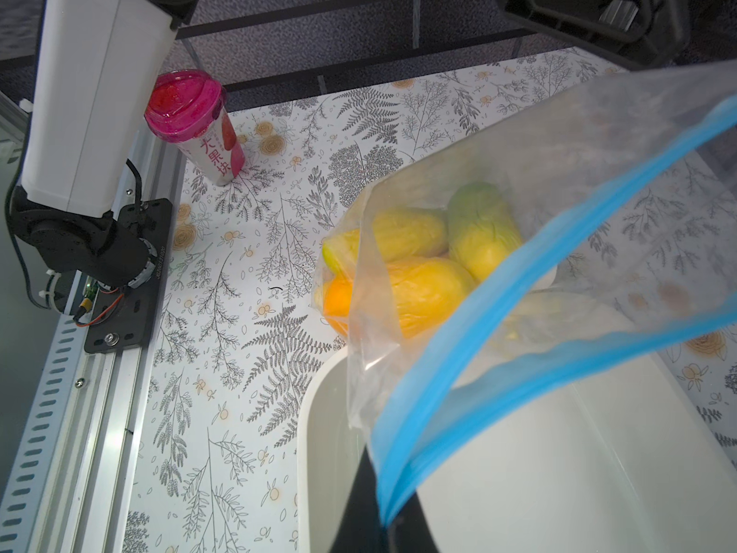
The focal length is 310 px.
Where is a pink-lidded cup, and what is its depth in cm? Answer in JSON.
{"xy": [186, 104], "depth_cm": 35.8}
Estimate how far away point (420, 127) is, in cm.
46.8
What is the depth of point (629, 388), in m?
0.26
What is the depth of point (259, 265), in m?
0.39
